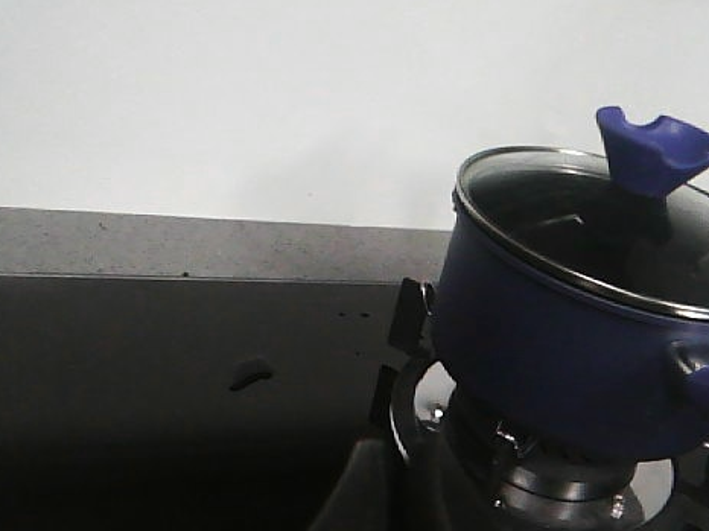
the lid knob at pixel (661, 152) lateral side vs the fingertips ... right
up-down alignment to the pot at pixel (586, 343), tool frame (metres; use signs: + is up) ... -0.06
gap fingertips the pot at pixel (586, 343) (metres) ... 0.20
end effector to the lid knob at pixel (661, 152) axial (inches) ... 9
